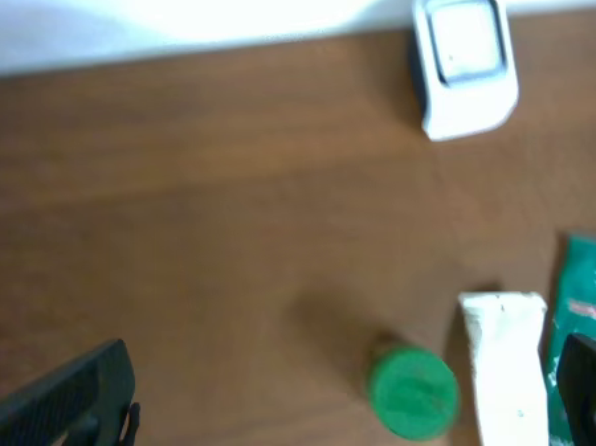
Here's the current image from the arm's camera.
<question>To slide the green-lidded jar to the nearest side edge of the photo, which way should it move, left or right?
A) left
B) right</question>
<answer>B</answer>
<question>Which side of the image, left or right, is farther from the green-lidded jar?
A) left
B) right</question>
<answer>A</answer>
